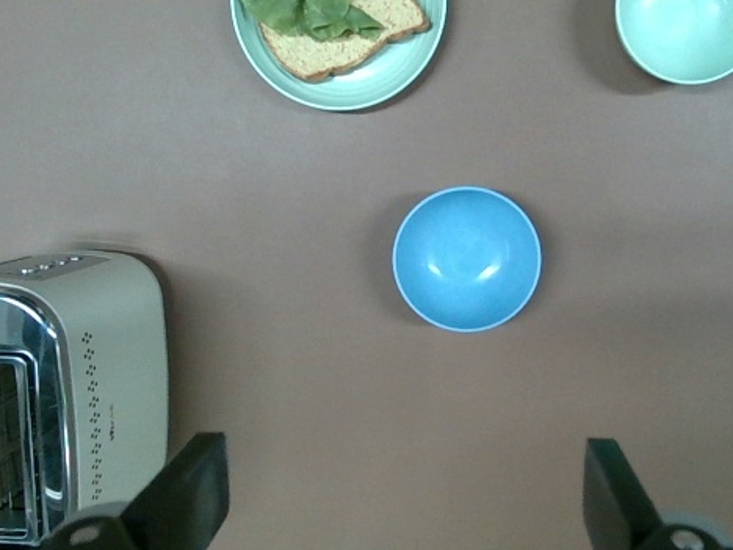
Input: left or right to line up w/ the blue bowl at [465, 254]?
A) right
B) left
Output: A
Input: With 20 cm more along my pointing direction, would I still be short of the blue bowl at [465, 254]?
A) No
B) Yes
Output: B
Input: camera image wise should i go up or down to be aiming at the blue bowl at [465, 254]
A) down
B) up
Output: B
